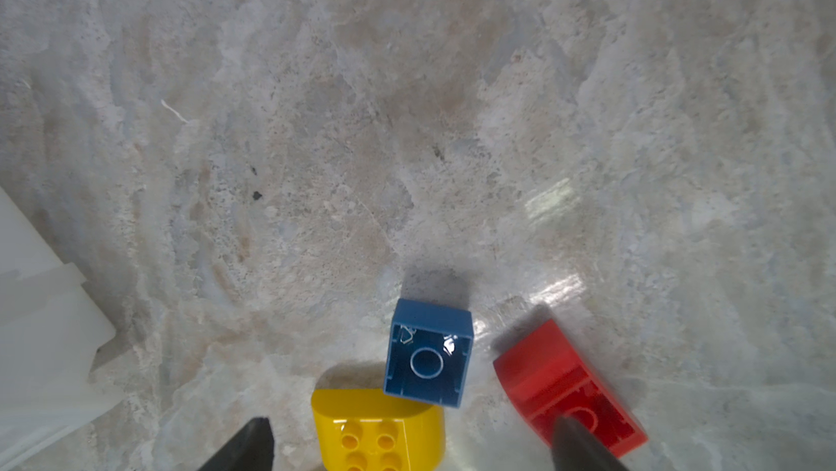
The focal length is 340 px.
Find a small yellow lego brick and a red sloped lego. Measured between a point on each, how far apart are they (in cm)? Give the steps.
Small yellow lego brick: pixel (382, 436), depth ≈ 14.8 cm
Red sloped lego: pixel (548, 383), depth ≈ 13.5 cm
Difference in the image plane ≈ 7.2 cm
Depth difference = 14.8 - 13.5 = 1.3 cm
Total distance = √(difference in the image plane² + depth difference²) = √(7.2² + 1.3²) = 7.3 cm
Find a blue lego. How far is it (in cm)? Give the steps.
Pixel: (433, 336)
Edge pixels: (389, 345), (468, 360)
Apparent size = √((468 - 389)² + (360 - 345)²) = 80 px
True size ≈ 3.2 cm
Distance = focal length × true size / apparent size = 340 × 3.2 / 80 = 13.6 cm
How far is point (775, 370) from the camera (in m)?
0.143
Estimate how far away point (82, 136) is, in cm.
14.7
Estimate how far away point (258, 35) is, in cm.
12.9
